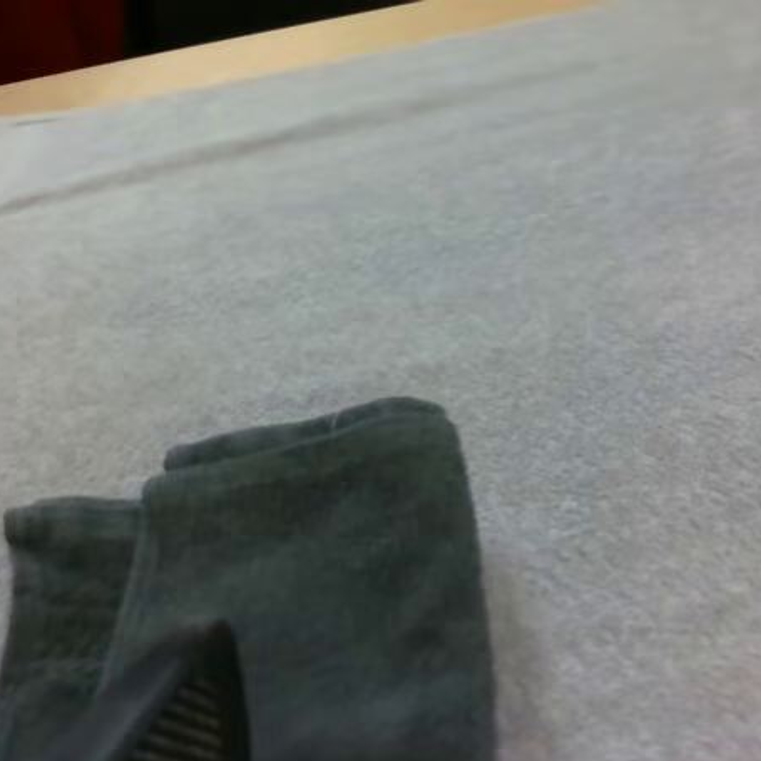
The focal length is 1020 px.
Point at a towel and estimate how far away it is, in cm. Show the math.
Position in the image: (320, 534)
Endpoints: (15, 600), (482, 600)
Size in pixels = 482 - 15 = 467 px
Real size ≈ 14.0 cm
Distance = focal length * real size / size in pixels = 1020 * 14.0 / 467 = 30.6 cm
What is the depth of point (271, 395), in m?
0.368
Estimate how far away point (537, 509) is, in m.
0.328
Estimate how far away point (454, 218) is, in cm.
43.1
